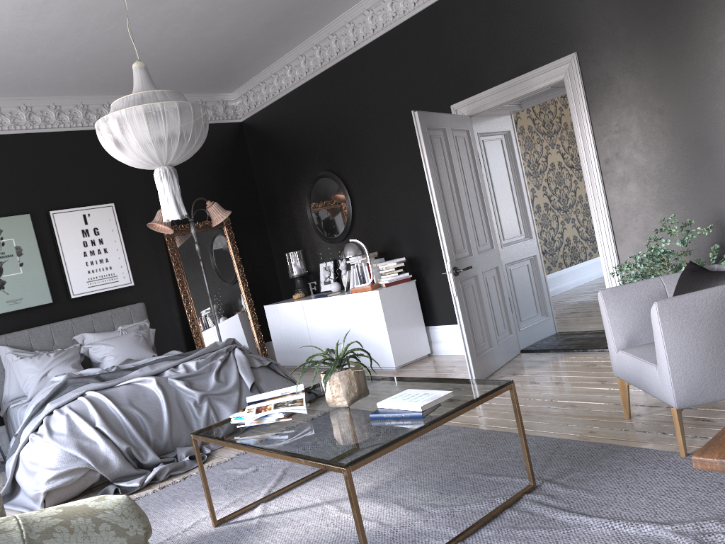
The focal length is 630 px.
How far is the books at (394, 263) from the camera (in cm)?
700.4
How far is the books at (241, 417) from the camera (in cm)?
339.7
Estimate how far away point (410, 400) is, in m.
2.98
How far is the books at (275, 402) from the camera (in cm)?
334.7
